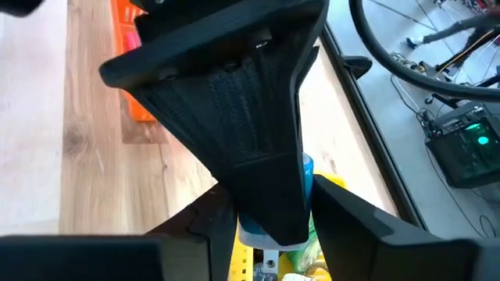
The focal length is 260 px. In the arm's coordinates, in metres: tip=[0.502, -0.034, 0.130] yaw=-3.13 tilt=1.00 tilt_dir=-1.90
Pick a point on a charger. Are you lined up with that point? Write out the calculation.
Charger: pixel (257, 235)
Going straight down, the gripper lands at: (186, 242)
Gap right in the picture ~ -0.006 m (measured parallel to the ground, though from here the point appears right of the landing spot)
Gap up in the picture ~ -0.021 m (measured parallel to the ground, though from here the point appears above the landing spot)
Picture right, in the arm's axes = (cos(yaw), sin(yaw)) = (cos(-3.13), sin(-3.13)) = (-1.000, -0.012)
Picture up, in the arm's axes = (-sin(yaw), cos(yaw)) = (0.012, -1.000)
Move = gap right * picture right + gap up * picture up = -0.006 * (-1.000, -0.012) + (-0.021) * (0.012, -1.000) = (0.006, 0.021) m
Target = tip + move = (0.502, -0.034) + (0.006, 0.021) = (0.508, -0.013) m
Length of the move = sqrt(0.006**2 + 0.021**2) = 0.022 m
Lined up (within 0.02 m)? 0.022 >= 0.02, so no
